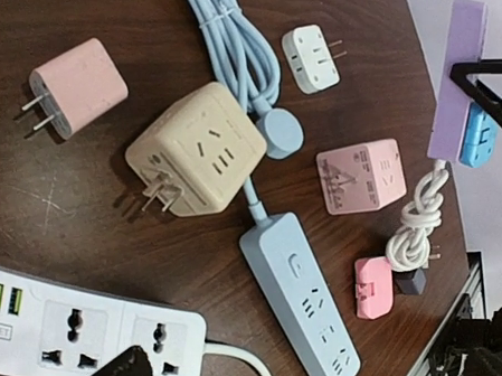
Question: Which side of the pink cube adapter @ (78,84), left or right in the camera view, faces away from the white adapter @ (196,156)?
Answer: left

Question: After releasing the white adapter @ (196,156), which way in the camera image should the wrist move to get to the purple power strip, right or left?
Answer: right

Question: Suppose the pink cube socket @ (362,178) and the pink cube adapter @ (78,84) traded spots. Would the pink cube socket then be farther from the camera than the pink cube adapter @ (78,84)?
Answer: no

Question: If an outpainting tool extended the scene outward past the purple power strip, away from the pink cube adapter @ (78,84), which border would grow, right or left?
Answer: right

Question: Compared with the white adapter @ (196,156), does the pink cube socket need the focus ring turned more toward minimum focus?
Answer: no

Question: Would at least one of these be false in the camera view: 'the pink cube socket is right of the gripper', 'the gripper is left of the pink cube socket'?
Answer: no

